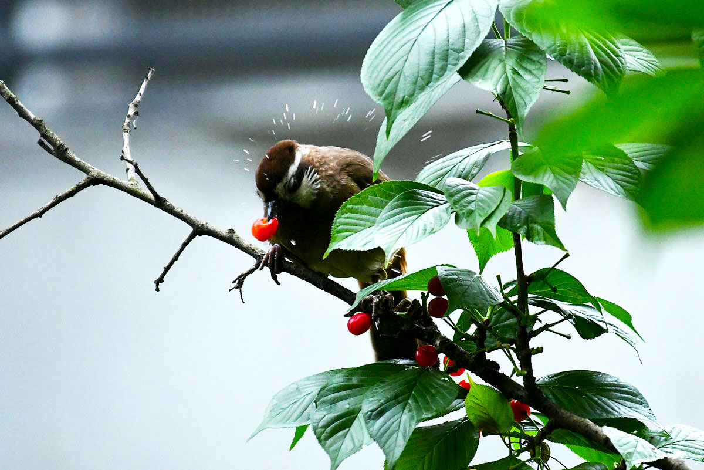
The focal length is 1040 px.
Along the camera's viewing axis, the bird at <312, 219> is 516 millimeters out.
